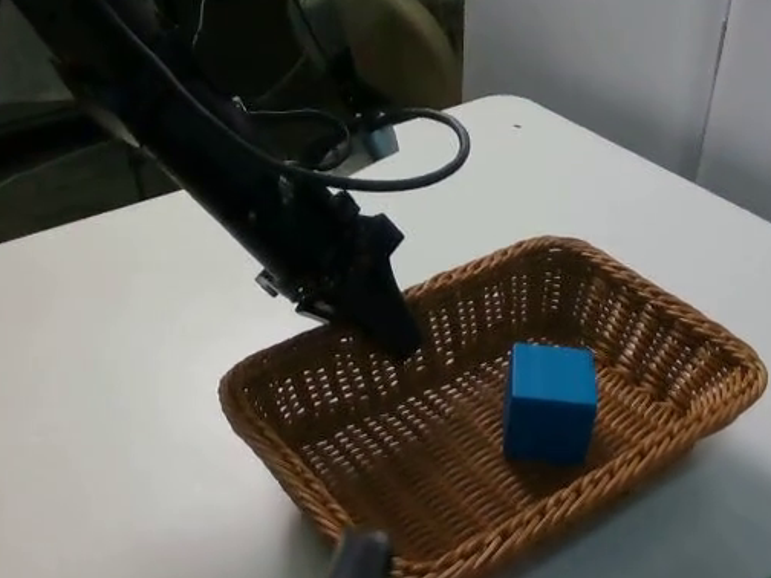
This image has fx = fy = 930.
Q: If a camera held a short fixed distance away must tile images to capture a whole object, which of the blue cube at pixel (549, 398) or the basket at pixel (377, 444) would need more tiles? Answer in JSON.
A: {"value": "the basket"}
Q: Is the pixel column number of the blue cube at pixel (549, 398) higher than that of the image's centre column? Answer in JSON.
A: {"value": "yes"}
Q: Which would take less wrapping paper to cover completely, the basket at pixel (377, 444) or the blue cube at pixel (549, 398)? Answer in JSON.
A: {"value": "the blue cube"}
